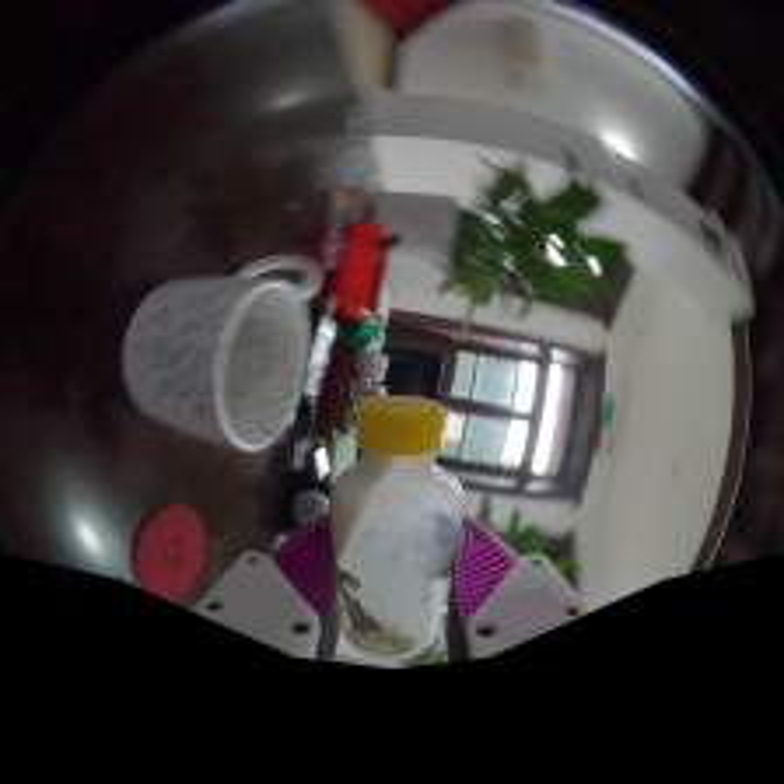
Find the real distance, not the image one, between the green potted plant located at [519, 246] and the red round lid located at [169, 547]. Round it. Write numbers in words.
sixty-one centimetres
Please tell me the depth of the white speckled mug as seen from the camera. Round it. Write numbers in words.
ten centimetres
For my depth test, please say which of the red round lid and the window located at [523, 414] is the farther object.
the window
